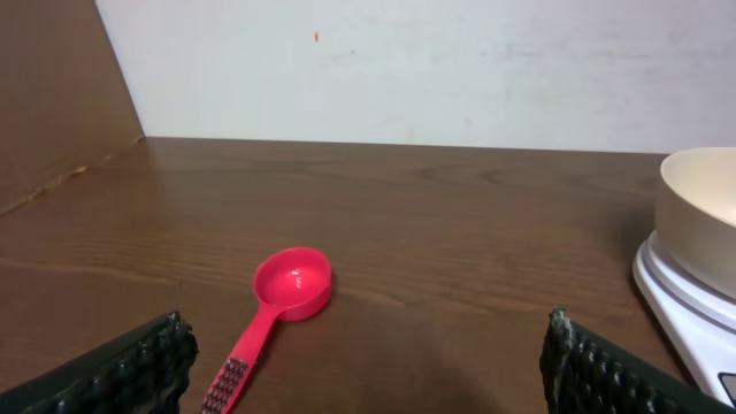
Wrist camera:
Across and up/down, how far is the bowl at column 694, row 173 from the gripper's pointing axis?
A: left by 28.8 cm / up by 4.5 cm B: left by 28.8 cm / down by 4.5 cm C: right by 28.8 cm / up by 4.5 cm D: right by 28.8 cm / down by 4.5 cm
D
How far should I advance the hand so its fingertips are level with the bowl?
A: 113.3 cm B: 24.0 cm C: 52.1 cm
B
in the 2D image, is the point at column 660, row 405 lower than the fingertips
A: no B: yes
B
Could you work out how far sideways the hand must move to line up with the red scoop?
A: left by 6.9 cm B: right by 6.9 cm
A
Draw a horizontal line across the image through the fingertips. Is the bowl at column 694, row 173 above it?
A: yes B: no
A
